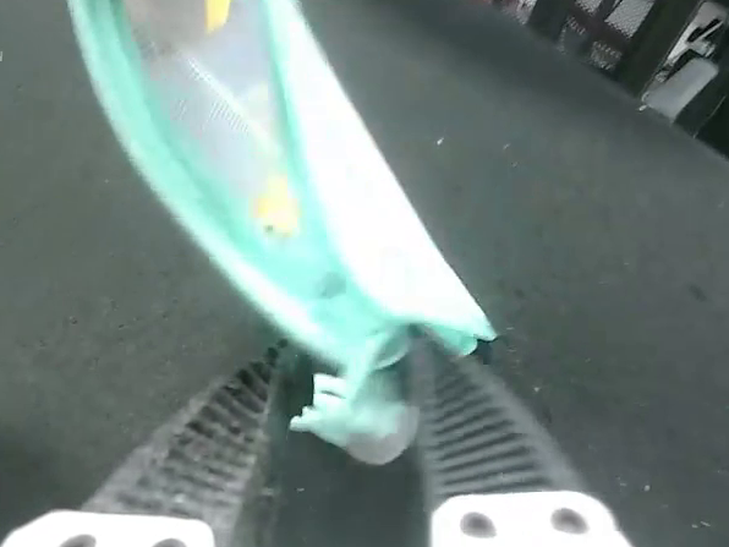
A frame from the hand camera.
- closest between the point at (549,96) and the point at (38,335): the point at (38,335)
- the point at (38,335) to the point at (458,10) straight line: 0.38 meters
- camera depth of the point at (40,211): 0.28 meters
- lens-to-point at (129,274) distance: 0.26 meters
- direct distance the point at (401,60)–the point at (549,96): 0.11 meters
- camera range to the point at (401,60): 0.39 meters
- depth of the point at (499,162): 0.35 meters
